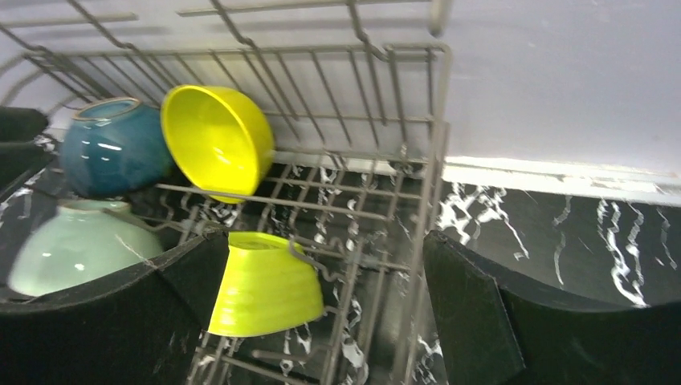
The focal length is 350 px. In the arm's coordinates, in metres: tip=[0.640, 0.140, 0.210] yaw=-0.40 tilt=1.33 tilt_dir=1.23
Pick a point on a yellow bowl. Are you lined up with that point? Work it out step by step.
Yellow bowl: at (218, 136)
Where the gripper would land if lowered vertically: (383, 303)
Error right in the image ≈ -0.149 m
Error up in the image ≈ 0.164 m
Image right, in the arm's axes = (cos(yaw), sin(yaw)) = (cos(-0.40), sin(-0.40)) = (0.921, -0.389)
Image up, in the arm's axes = (-sin(yaw), cos(yaw)) = (0.389, 0.921)
Move = error right × image right + error up × image up = -0.149 × (0.921, -0.389) + 0.164 × (0.389, 0.921) = (-0.073, 0.209) m
New position = tip + move = (0.640, 0.140) + (-0.073, 0.209) = (0.567, 0.349) m
Length of the move = √((-0.073)² + 0.209²) = 0.221 m
Lined up (within 0.02 m)? 0.221 ≥ 0.02, so no
